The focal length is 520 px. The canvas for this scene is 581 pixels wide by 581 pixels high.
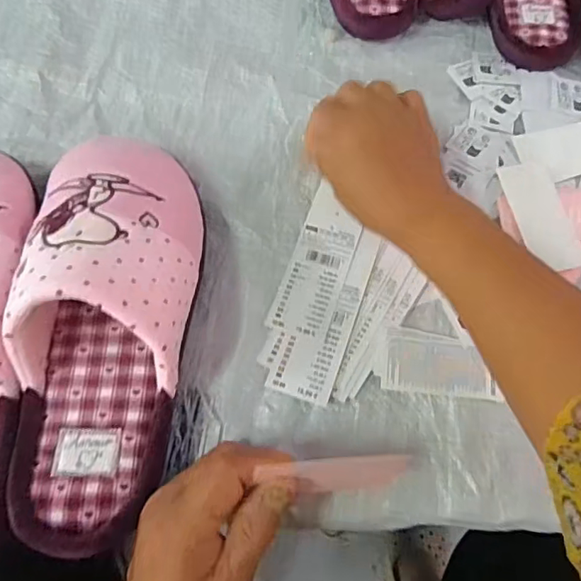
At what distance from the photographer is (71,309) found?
1.162 feet

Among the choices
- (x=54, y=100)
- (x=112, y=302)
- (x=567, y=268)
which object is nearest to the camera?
(x=112, y=302)

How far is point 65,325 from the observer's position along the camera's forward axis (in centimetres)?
35.2

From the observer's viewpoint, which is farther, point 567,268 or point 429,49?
point 429,49

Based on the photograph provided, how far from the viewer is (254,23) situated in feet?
1.529

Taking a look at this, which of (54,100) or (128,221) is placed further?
(54,100)

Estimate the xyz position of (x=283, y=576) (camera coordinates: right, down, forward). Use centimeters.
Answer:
(-0.6, 42.0, 80.4)

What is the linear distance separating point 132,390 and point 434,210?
0.708 ft

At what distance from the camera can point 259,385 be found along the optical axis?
1.198 feet

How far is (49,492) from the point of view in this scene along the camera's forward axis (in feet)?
1.043

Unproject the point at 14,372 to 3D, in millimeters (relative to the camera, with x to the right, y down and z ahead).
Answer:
(-159, 47, 326)

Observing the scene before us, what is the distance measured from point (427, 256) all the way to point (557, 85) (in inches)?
10.53

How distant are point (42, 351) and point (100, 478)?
87mm

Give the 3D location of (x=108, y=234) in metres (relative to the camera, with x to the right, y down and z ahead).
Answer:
(-0.106, -0.034, 0.320)

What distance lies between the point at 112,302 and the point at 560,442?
24.7 centimetres

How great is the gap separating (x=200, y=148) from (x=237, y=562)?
0.965 feet

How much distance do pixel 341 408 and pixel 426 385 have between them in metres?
0.063

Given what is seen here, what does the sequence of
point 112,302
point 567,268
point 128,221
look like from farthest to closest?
point 567,268 → point 128,221 → point 112,302

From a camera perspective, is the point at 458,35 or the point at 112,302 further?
the point at 458,35

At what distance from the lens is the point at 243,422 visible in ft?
1.176

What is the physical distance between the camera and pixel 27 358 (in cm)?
33.5

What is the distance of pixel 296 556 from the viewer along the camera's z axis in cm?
81.4

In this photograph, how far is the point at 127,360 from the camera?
0.345 meters
